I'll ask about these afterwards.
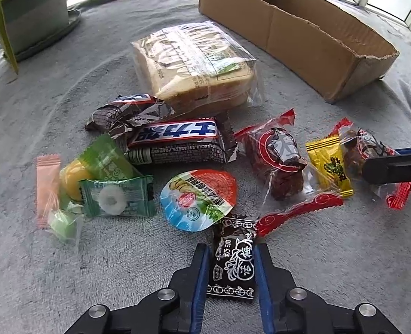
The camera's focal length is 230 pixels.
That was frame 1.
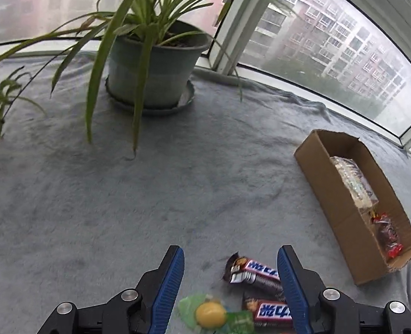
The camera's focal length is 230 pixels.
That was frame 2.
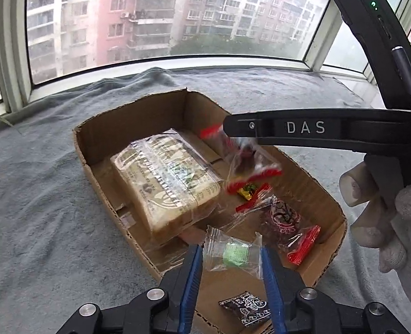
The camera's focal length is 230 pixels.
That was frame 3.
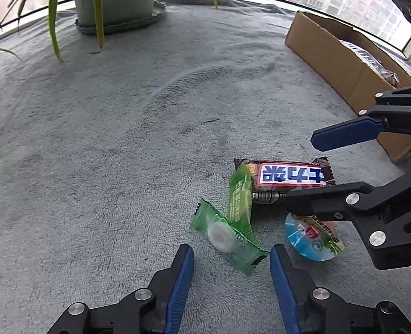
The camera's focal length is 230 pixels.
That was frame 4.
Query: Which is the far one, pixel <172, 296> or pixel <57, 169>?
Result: Pixel <57, 169>.
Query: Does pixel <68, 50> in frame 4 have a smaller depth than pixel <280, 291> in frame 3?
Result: No.
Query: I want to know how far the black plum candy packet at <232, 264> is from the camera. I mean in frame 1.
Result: 4.4 in.
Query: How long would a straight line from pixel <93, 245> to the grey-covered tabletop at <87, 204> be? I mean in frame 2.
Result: 1.8 in.
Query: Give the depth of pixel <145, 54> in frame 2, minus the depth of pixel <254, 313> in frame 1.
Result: 3.8 in.
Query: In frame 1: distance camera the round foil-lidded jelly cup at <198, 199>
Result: 4.7 in.
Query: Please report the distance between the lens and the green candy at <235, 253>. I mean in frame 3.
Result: 4.6 in.
